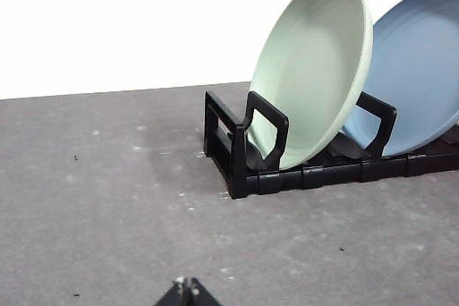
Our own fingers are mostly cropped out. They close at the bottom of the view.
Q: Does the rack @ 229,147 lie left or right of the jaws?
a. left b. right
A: b
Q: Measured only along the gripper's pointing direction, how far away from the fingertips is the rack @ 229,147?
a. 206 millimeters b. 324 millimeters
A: b
